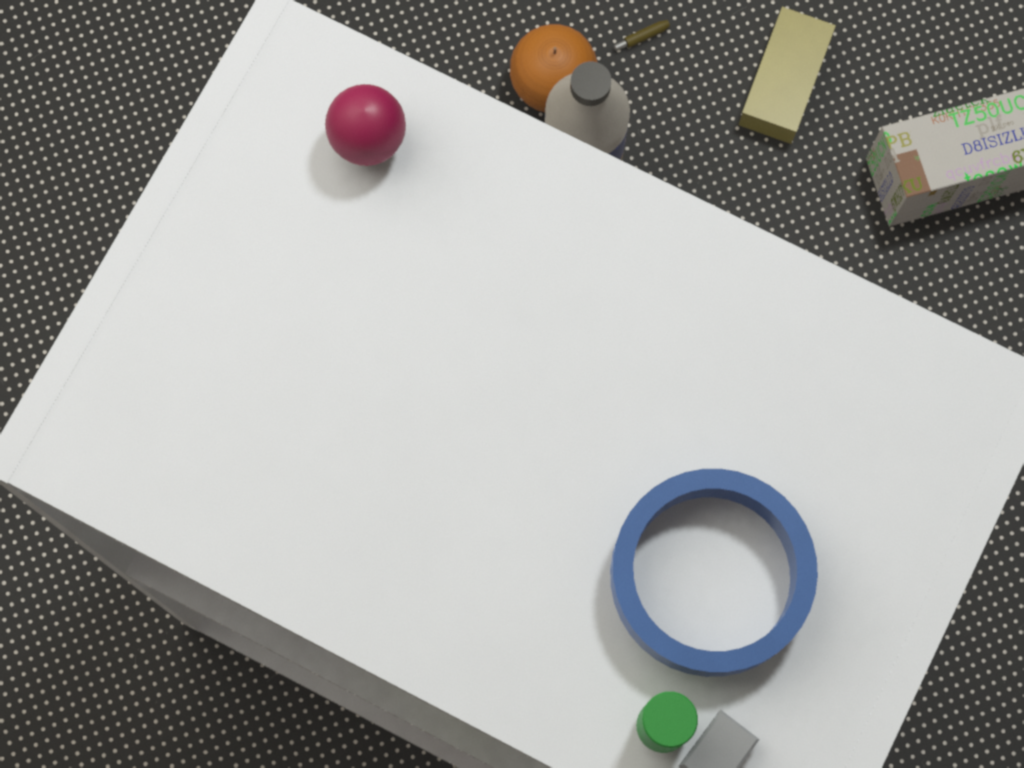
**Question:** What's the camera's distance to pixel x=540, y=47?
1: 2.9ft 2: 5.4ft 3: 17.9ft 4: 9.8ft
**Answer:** 2

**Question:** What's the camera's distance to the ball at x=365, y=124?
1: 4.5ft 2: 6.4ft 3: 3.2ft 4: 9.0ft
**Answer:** 3

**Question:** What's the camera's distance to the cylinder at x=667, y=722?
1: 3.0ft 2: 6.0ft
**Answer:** 1

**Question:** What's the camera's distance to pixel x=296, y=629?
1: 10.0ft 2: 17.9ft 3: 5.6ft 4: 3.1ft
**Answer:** 4

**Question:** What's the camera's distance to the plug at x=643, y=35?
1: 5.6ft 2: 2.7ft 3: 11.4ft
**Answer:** 1

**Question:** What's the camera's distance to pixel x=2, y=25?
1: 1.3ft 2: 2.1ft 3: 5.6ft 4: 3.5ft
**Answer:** 3

